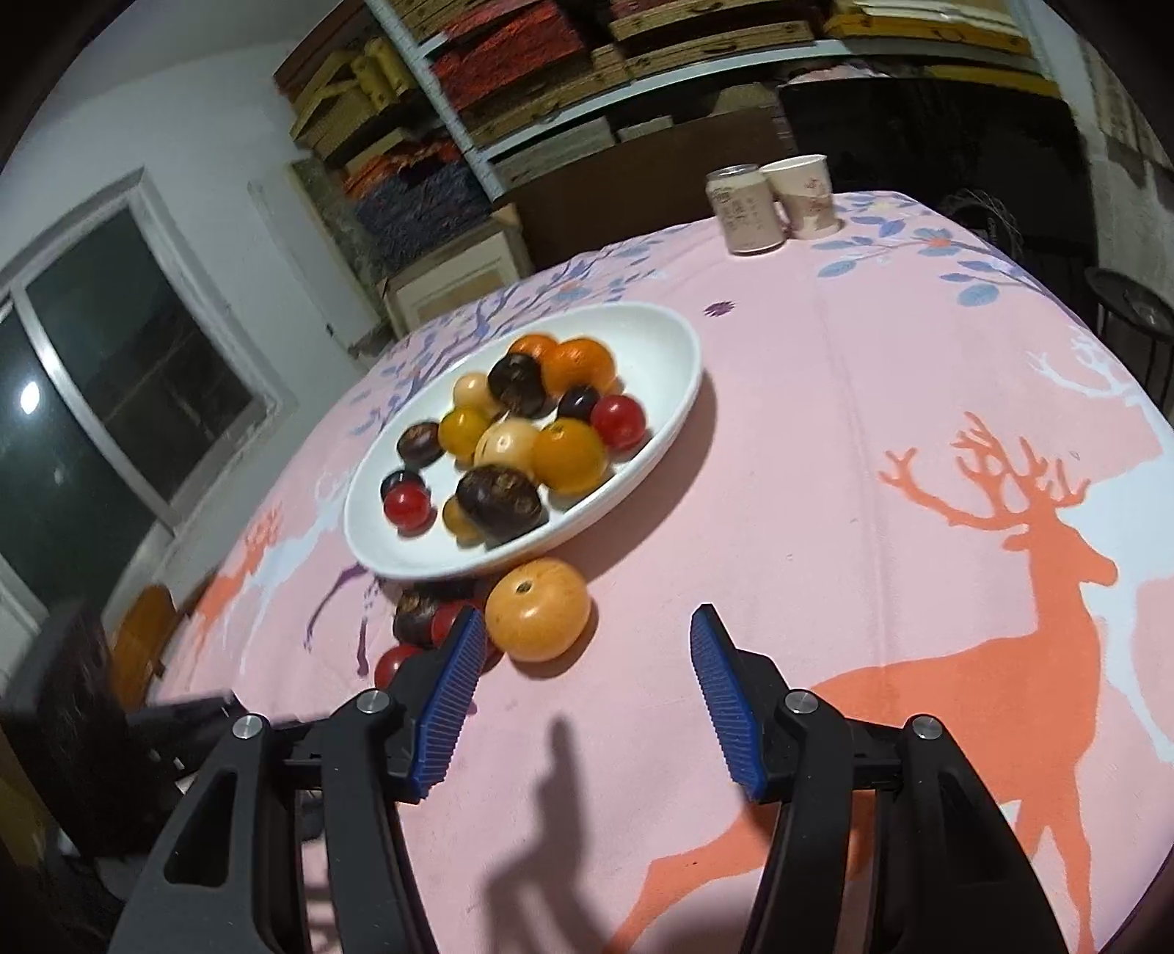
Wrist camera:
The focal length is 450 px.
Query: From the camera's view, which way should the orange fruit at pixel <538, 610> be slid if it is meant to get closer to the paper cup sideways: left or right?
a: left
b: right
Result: b
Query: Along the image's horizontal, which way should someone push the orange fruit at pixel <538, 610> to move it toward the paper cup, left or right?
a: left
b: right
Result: b
